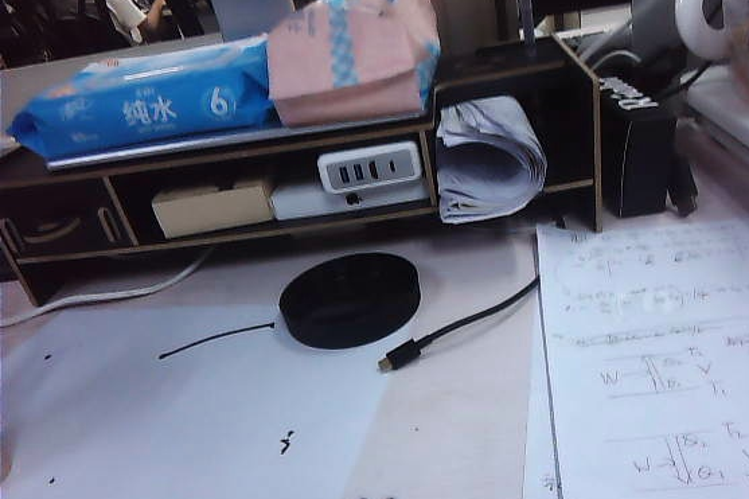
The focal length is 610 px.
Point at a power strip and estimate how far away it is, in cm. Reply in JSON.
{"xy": [354, 170], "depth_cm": 46.0}
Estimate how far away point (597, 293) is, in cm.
40.7
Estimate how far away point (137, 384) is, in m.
0.40
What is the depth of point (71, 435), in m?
0.37
